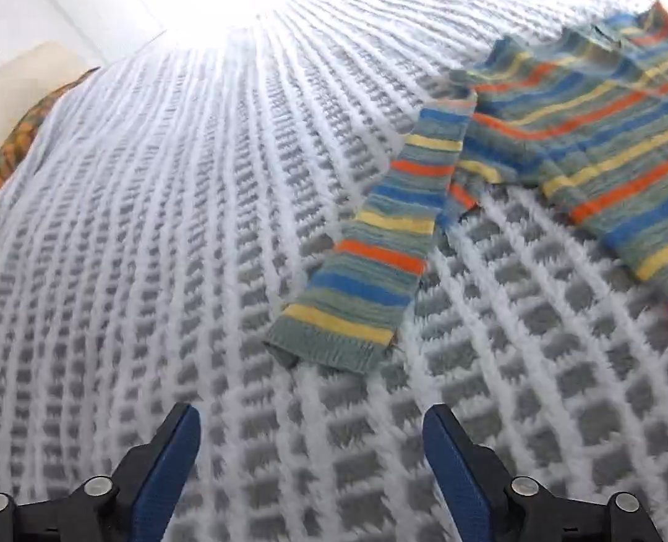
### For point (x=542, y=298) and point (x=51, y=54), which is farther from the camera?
point (x=51, y=54)

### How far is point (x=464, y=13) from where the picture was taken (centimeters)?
42.6

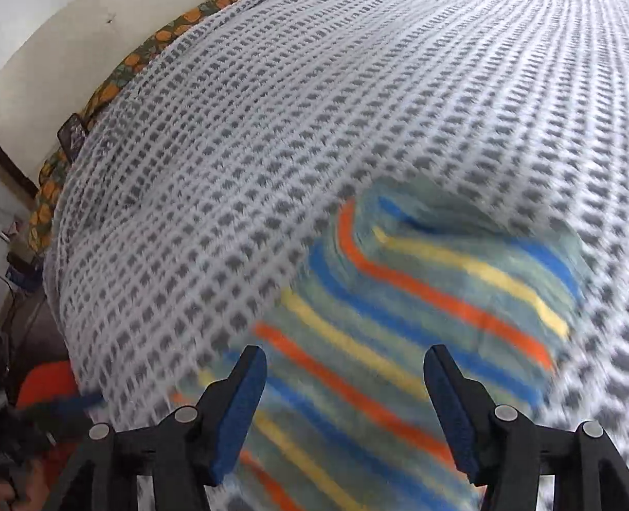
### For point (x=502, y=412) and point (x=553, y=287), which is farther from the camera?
point (x=553, y=287)

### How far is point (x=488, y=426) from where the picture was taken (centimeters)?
6.1

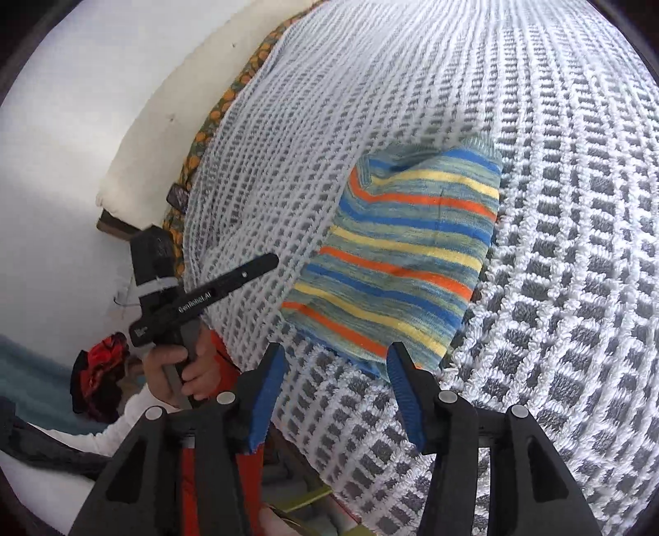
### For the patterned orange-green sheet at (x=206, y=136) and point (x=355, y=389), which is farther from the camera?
patterned orange-green sheet at (x=206, y=136)

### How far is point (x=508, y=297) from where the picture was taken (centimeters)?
17.3

